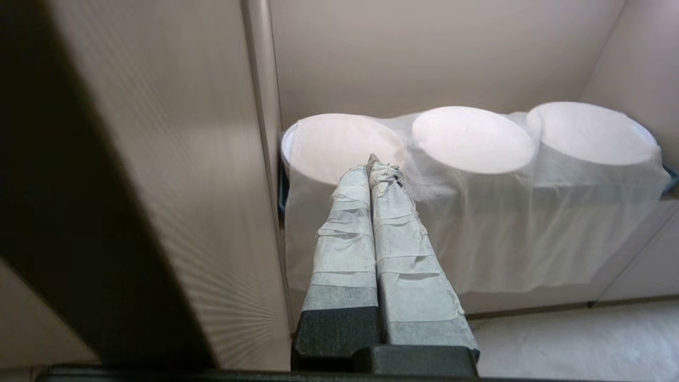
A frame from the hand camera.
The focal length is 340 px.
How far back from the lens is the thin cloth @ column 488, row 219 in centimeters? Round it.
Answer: 68 cm
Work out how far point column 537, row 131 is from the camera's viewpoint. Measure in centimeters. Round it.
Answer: 74 cm
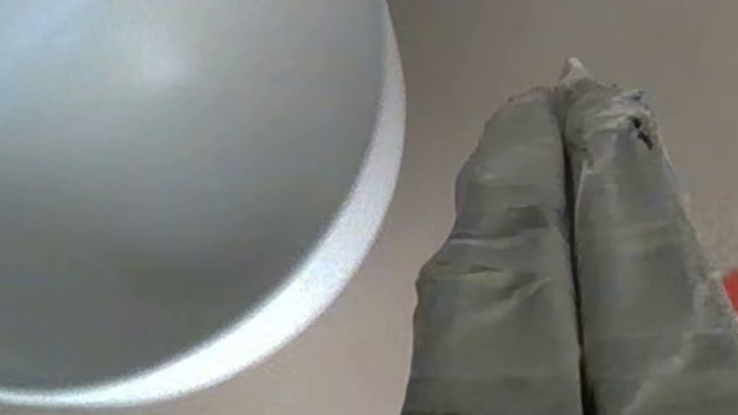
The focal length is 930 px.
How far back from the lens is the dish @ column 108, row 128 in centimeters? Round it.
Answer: 23 cm
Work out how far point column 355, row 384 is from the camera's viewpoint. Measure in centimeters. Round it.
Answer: 22 cm
